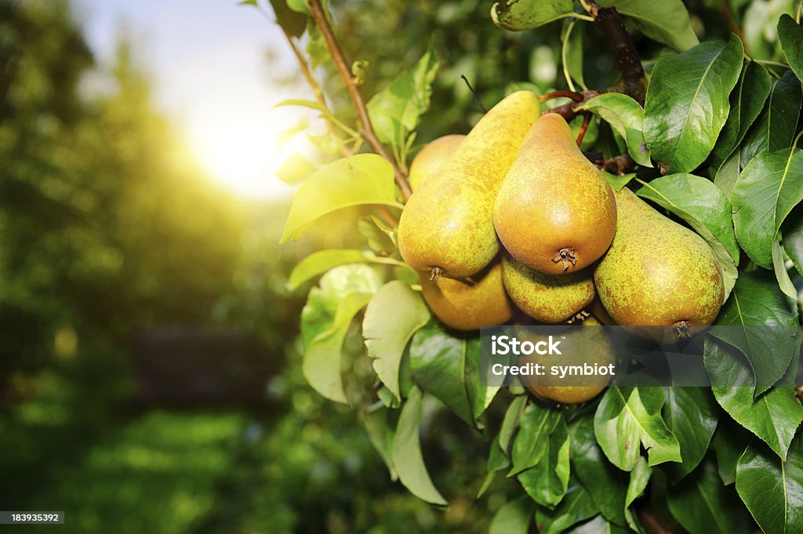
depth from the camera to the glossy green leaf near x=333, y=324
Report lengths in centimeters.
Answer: 55.2cm.
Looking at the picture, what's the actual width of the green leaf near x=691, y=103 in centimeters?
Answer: 4.3cm.
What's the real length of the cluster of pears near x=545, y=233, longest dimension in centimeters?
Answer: 16.8cm.
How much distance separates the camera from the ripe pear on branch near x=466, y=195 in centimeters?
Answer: 42.6cm.
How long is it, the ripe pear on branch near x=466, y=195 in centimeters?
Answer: 10.6cm.
